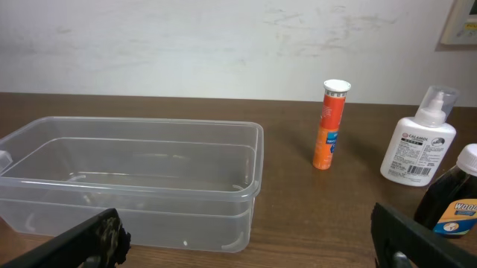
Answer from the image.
Looking at this photo, what's the depth of the white spray bottle?
11.8 in
depth check: the white cap seen at (467, 156) vs the orange tube, which is farther
The orange tube
Tell me the actual length of the white spray bottle.
5.5 in
